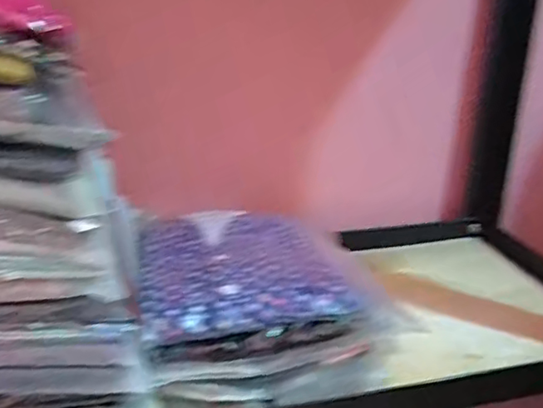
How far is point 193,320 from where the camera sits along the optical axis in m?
0.590

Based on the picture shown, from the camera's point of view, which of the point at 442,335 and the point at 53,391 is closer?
the point at 53,391

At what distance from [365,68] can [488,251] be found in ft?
1.330

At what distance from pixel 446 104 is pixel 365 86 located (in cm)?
16.8

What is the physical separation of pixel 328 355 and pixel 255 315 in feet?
0.323

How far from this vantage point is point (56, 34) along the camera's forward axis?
0.498 meters

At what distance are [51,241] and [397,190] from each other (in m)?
0.794

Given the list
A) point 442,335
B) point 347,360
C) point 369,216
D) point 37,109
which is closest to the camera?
point 37,109

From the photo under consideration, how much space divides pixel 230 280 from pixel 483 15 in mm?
613

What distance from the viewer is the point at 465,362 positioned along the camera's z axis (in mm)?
829

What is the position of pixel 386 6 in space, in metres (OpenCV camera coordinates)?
(0.204, -0.351, 1.052)

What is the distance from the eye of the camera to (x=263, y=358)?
62.4 centimetres

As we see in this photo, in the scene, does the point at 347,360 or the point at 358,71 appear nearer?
the point at 347,360

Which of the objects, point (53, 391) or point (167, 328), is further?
point (167, 328)

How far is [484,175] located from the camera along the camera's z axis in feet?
3.457

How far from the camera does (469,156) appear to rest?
3.462ft

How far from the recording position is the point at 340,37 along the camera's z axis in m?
1.130

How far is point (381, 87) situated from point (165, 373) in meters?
0.722

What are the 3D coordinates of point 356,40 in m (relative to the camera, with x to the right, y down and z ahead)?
(0.159, -0.307, 1.113)

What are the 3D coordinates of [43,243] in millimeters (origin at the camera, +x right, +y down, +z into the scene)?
(-185, 32, 478)

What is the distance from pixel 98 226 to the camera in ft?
1.736

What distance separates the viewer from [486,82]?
98.0 centimetres

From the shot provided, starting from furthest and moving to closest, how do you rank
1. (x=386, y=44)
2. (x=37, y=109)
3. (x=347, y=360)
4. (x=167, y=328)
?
(x=386, y=44), (x=347, y=360), (x=167, y=328), (x=37, y=109)
